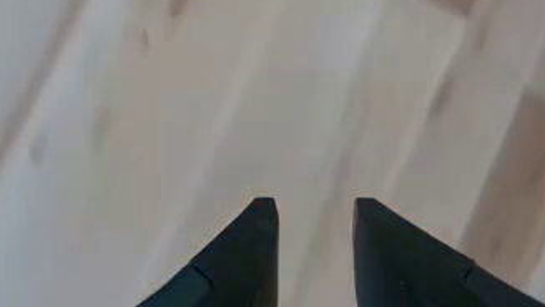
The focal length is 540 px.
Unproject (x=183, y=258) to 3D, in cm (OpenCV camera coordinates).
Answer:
(-4.3, 5.1, 26.4)

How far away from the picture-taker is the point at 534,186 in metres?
0.284

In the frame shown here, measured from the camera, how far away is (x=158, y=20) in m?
0.262

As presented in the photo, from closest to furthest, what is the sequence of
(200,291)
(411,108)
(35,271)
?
1. (200,291)
2. (35,271)
3. (411,108)

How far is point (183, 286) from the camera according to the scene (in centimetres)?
6.8

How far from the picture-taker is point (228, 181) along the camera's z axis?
0.874ft

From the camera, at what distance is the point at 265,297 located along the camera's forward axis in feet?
0.231

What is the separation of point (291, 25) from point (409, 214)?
0.113m

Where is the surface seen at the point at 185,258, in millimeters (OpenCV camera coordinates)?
(-42, 51, 264)

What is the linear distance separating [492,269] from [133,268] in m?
0.182

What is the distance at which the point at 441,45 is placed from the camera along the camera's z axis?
0.278 m

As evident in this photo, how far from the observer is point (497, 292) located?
67 mm

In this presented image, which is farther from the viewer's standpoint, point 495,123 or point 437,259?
point 495,123

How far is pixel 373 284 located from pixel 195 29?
0.202 meters

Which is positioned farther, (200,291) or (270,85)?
(270,85)

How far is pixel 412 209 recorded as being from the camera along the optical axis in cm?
27.7

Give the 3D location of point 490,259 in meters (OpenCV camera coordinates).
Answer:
(0.113, 0.055, 0.281)

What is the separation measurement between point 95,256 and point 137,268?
0.81 inches

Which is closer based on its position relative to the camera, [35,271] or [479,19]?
[35,271]

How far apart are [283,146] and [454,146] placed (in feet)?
0.294

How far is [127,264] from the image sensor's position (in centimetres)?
26.1

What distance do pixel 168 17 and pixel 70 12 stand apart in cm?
4.7

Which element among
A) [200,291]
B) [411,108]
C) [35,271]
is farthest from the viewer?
[411,108]
